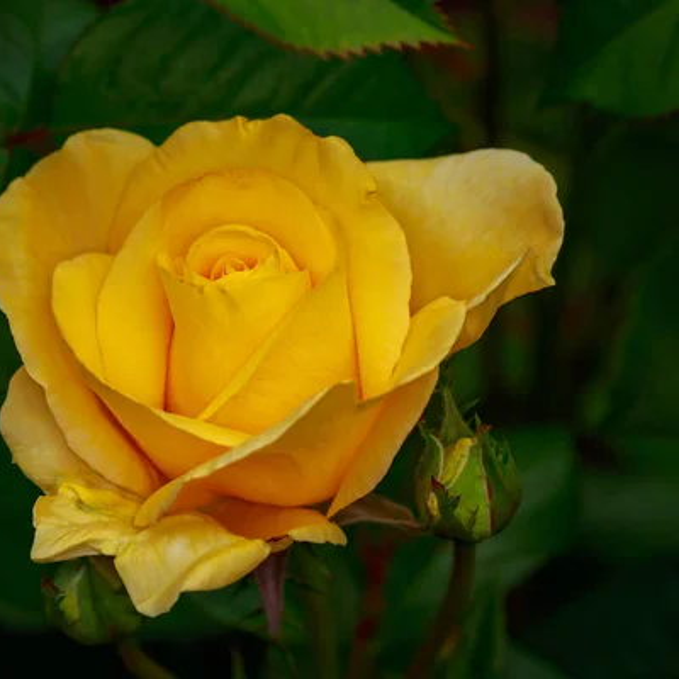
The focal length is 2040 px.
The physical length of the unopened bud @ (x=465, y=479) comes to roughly 2.3 centimetres.
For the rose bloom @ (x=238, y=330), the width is 9.1 centimetres.
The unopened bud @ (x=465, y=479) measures 1.5 centimetres across.
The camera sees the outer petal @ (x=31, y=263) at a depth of 31.6 centimetres.
